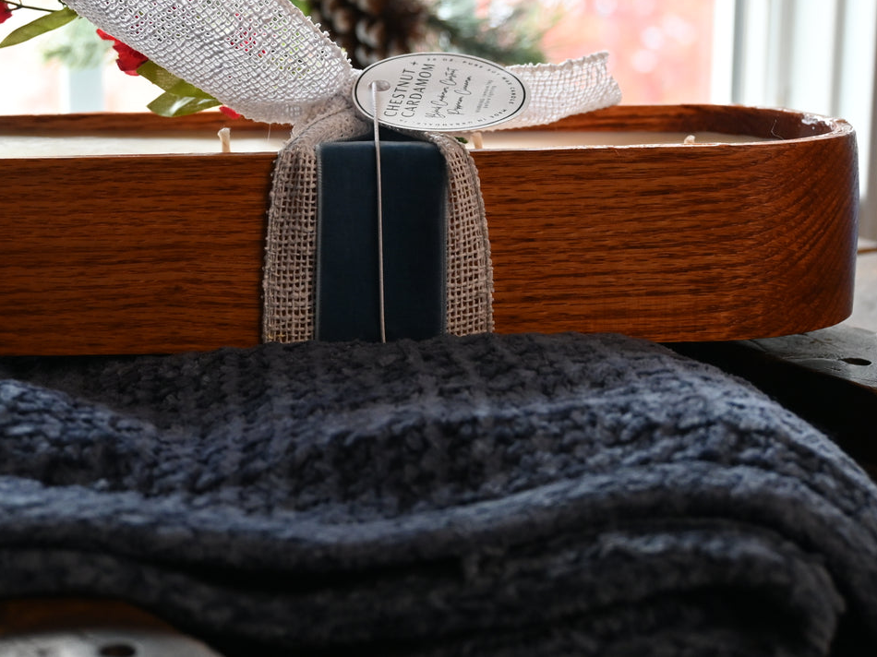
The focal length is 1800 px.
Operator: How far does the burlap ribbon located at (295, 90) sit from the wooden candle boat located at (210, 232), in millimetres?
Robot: That's roughly 58 millimeters.
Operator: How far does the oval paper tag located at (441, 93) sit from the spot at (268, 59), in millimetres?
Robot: That's roughly 58 millimeters.
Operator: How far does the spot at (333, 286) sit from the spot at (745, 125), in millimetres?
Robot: That's roughly 189 millimeters.
